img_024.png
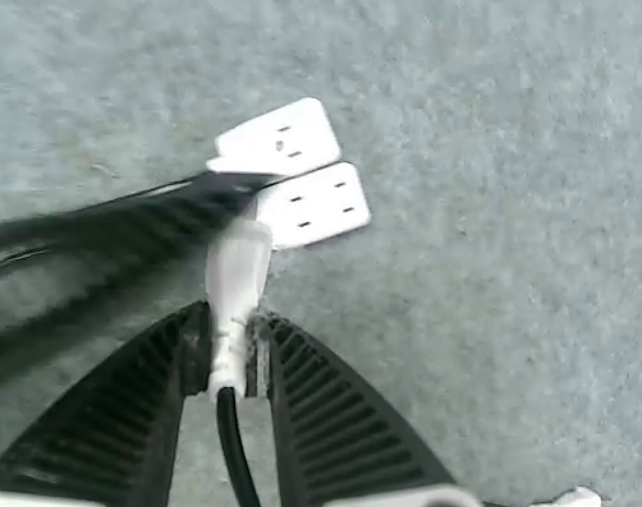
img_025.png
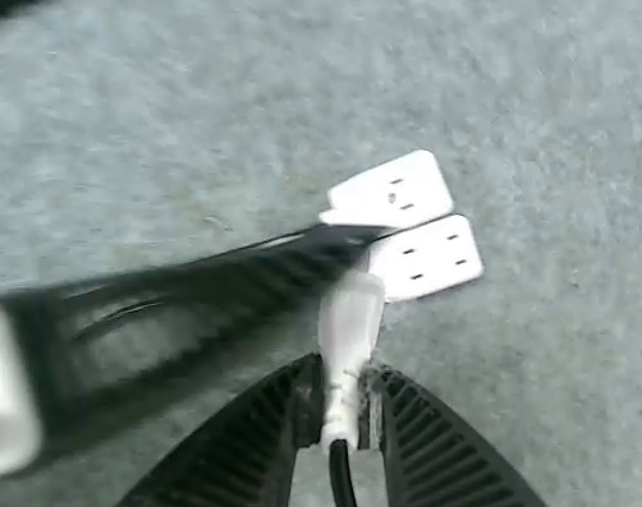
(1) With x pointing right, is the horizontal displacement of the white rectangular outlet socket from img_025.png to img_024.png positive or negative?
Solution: negative
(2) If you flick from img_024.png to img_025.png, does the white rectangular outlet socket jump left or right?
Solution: right
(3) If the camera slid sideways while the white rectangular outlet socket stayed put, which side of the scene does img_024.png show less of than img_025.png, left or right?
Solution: left
